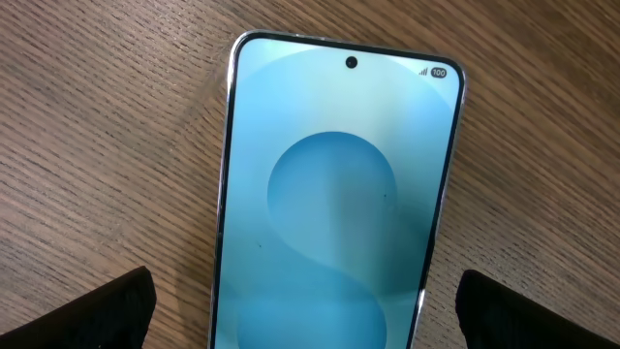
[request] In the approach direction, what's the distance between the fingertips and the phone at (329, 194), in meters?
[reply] 0.018
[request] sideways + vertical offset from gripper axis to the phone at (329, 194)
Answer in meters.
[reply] 0.007 right; 0.022 up
